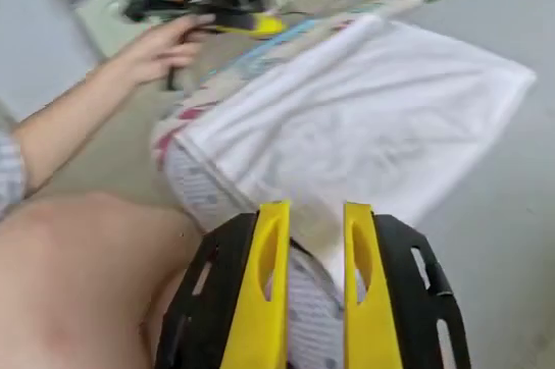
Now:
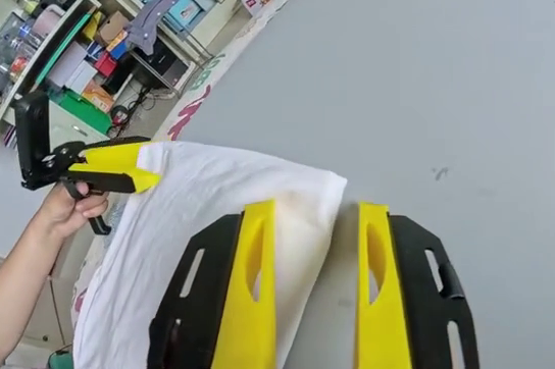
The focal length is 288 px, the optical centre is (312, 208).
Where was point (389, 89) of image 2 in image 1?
[544, 63]
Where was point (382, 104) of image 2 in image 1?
[542, 67]
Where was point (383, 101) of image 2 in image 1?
[542, 66]
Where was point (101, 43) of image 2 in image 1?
out of view
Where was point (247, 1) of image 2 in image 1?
out of view
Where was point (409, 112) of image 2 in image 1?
out of view
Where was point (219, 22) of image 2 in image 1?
out of view
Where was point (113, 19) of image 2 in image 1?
out of view
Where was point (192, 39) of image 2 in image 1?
out of view
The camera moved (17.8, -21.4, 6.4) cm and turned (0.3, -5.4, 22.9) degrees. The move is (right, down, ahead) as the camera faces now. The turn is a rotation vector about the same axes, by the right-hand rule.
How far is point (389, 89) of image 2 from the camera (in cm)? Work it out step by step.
Same point in image 1: (544, 63)
Lens distortion: too large to triangulate
Depth ≈ 18.9 cm
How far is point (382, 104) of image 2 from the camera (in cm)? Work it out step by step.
Same point in image 1: (542, 67)
Lens distortion: too large to triangulate
Depth ≈ 18.6 cm
